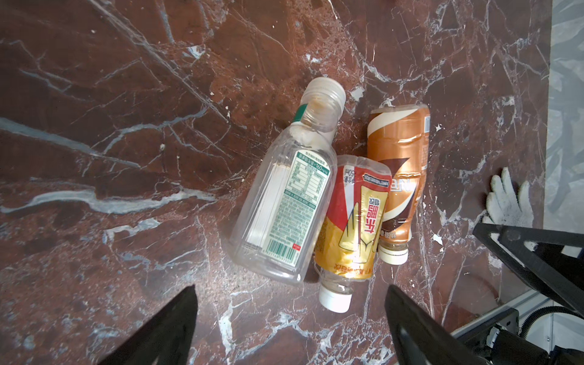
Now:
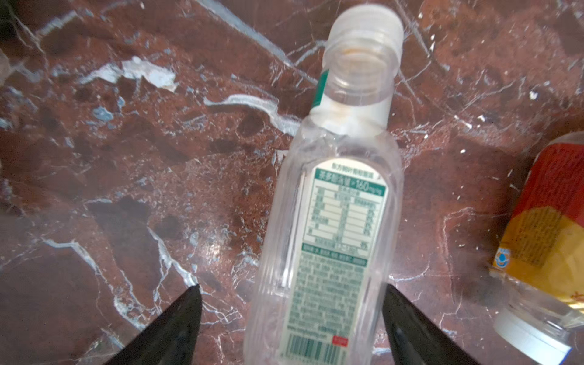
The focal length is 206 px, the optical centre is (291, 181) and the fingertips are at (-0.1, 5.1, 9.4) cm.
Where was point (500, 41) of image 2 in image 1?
[279, 101]
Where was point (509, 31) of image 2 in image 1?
[283, 94]
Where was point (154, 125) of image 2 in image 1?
out of view
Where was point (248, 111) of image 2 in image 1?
[61, 205]
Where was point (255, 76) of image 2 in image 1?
[60, 173]
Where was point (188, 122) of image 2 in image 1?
out of view
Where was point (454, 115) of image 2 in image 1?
[260, 159]
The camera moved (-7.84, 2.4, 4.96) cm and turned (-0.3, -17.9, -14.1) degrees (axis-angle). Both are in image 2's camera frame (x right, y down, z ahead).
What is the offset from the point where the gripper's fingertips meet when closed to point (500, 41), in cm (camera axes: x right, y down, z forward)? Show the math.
In image 1: (279, 101)
Lens distortion: small
Without the rotation = (279, 101) rotated by (0.3, 17.9, 14.1) degrees = (365, 104)
Shift in x = 365 - 500 = -135 px
Pixels from centre = 365 - 291 = 74 px
Depth = (focal length * move right - pixels from centre * move ahead) / shift = (206 * (-7.84) - 74 * 4.96) / (-135) = (-1615.04 - 367.04) / (-135) = -1982.08 / (-135) = 14.7 cm
Right of the camera ≈ 15.0 cm
Down from the camera ≈ -9.4 cm
From the fingertips = (right, down, depth) - fingertips = (15.0, -9.4, 14.7) - (-0.1, 5.1, 9.4) = (15.1, -14.5, 5.3) cm
Between the fingers? no
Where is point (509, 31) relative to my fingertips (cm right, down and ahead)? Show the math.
In image 1: (283, 94)
Lens distortion: small
Without the rotation = (283, 94) rotated by (0.3, 17.9, 14.1) degrees = (372, 97)
Shift in x = 372 - 509 = -137 px
Pixels from centre = 372 - 291 = 81 px
Depth = (focal length * move right - pixels from centre * move ahead) / shift = (206 * (-7.84) - 81 * 4.96) / (-137) = (-1615.04 - 401.76) / (-137) = -2016.8 / (-137) = 14.7 cm
Right of the camera ≈ 15.7 cm
Down from the camera ≈ -10.1 cm
From the fingertips = (right, down, depth) - fingertips = (15.7, -10.1, 14.7) - (-0.1, 5.1, 9.4) = (15.8, -15.2, 5.3) cm
Between the fingers? no
